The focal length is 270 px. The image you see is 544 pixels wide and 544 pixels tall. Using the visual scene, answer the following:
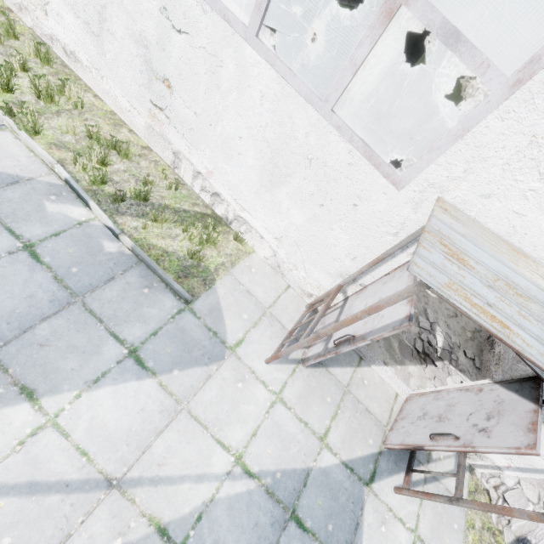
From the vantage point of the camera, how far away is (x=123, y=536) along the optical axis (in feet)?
9.25

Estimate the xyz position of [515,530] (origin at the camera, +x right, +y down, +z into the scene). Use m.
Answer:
(4.52, 4.80, 5.05)

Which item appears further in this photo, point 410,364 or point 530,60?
point 410,364

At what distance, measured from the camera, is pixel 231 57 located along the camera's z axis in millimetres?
3582

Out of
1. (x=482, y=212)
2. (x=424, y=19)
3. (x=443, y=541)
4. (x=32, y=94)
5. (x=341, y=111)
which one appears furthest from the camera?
(x=341, y=111)

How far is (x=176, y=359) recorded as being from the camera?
12.6 feet

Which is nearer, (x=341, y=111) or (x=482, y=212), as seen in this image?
(x=482, y=212)

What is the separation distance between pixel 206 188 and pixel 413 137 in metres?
8.43

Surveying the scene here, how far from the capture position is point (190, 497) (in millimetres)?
3209

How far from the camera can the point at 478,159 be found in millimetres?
2760

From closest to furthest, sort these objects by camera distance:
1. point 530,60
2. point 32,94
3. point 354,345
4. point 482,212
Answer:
point 530,60 < point 482,212 < point 354,345 < point 32,94

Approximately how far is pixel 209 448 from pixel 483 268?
373 centimetres

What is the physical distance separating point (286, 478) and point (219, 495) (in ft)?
3.09

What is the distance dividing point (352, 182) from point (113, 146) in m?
4.32

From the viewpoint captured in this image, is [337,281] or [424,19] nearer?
[424,19]

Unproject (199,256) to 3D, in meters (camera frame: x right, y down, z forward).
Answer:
(-1.22, -0.26, 4.55)

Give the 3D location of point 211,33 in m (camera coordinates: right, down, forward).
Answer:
(-0.80, -3.12, 3.56)

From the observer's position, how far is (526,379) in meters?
3.82

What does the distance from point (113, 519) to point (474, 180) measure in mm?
5203

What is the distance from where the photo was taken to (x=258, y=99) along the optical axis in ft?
12.1

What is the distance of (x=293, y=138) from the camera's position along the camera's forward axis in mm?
3721

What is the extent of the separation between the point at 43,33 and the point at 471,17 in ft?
62.8

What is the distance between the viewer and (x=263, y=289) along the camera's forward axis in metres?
5.09
